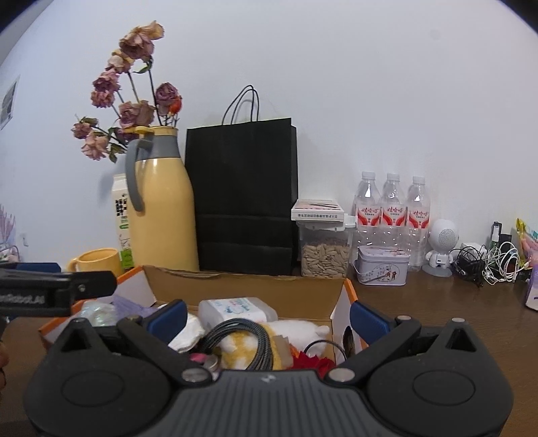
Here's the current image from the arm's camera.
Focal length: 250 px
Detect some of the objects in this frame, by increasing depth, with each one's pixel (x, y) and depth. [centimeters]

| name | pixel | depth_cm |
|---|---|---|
| coiled black cable | [262, 360] | 18.5 |
| yellow white plush toy | [238, 349] | 21.9 |
| clear plastic container | [211, 313] | 27.4 |
| dried pink rose | [108, 80] | 36.1 |
| dried pink rose | [119, 61] | 38.0 |
| yellow mug | [108, 259] | 39.7 |
| yellow thermos jug | [161, 209] | 41.0 |
| dried pink rose | [131, 114] | 41.1 |
| dried pink rose | [166, 93] | 41.6 |
| dried pink rose | [94, 147] | 43.7 |
| dried pink rose | [106, 98] | 44.6 |
| white tin box | [378, 265] | 45.8 |
| clear plastic container | [325, 247] | 48.1 |
| dried pink rose | [80, 130] | 48.8 |
| plastic water bottle | [418, 202] | 49.4 |
| black paper bag | [243, 176] | 50.5 |
| plastic water bottle | [393, 209] | 50.6 |
| plastic water bottle | [366, 207] | 51.8 |

